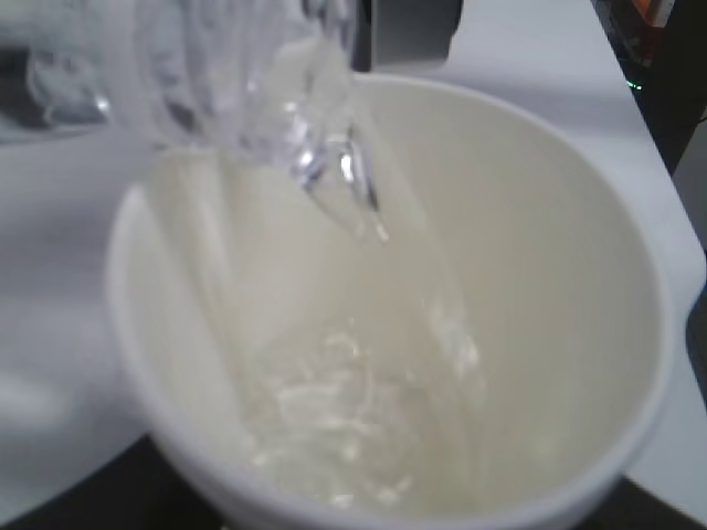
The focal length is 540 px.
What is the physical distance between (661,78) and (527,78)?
1071 mm

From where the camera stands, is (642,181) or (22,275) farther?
(642,181)

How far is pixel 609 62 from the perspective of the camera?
1.270ft

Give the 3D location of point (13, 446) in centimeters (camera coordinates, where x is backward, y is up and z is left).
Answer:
(-17.5, -6.4, 10.8)

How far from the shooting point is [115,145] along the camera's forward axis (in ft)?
0.976

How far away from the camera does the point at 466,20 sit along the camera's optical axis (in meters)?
0.436

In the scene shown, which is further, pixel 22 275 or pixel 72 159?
pixel 72 159

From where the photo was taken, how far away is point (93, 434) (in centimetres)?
17.9

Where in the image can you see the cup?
(576, 276)

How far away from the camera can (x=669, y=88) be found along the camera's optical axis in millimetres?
1184

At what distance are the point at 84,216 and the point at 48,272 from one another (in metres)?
0.036

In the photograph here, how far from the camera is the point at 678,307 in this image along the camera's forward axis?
0.224m

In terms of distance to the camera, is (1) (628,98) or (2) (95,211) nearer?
(2) (95,211)

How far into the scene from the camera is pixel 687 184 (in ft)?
3.810

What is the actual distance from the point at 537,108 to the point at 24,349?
298 millimetres

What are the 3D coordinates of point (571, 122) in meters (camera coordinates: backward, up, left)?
(-0.327, 0.075, -0.131)

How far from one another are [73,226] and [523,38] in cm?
33.9

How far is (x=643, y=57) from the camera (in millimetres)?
1518
